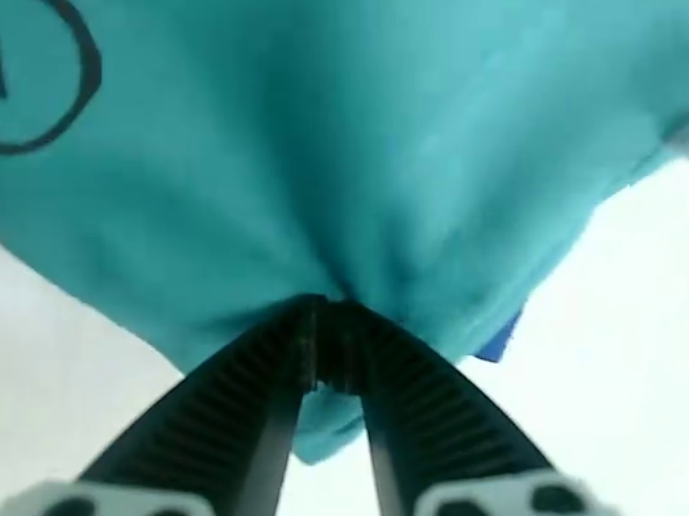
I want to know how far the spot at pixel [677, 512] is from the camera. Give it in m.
Maybe 0.265 m.
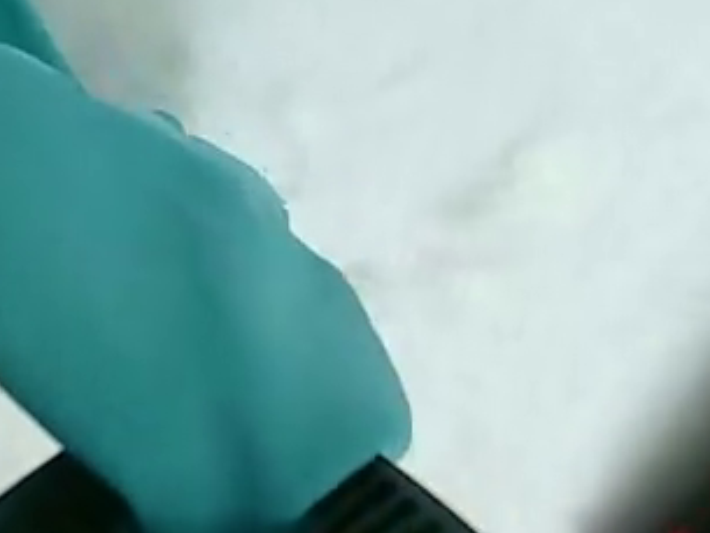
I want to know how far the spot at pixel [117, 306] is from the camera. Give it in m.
Maybe 0.117 m.
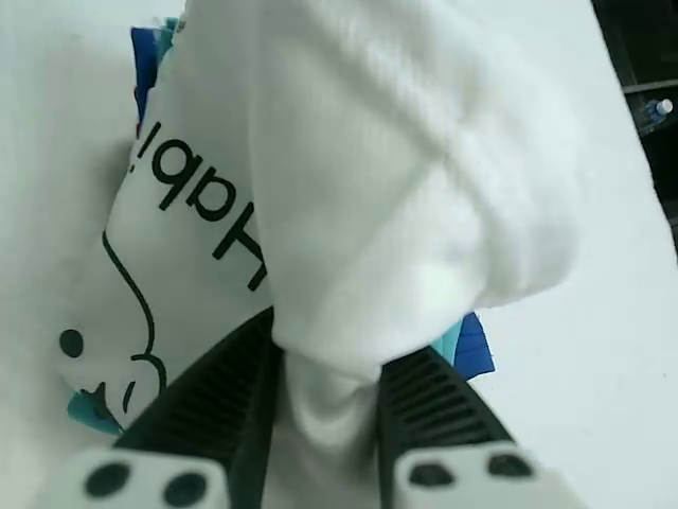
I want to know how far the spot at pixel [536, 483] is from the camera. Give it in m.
Maybe 0.073 m.
